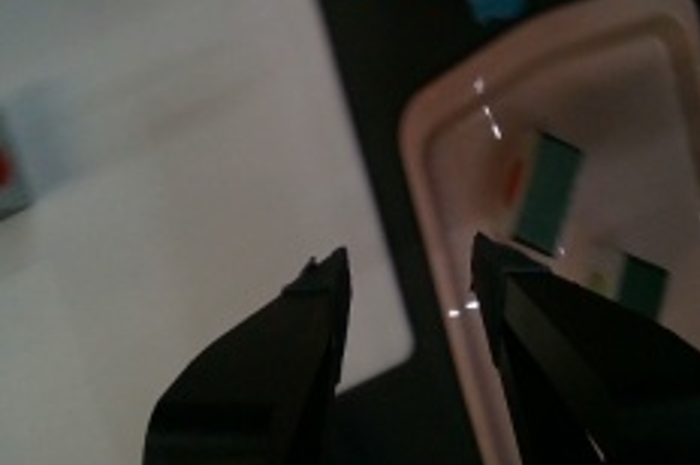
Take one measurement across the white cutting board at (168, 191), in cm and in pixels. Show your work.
Physical size ≈ 16.0 cm
Edges: (34, 191), (366, 191)
Size in pixels = 366 − 34 = 332 px
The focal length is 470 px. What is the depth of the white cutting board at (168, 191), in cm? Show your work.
Distance from the camera = focal length × physical size / size in pixels = 470 × 16.0 / 332 = 22.7 cm
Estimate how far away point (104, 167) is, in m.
0.226
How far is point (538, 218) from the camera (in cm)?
19.4
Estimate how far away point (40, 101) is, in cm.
22.2
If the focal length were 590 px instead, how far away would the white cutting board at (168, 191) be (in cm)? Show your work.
Distance from the camera = focal length × physical size / size in pixels = 590 × 16.0 / 332 = 28.4 cm
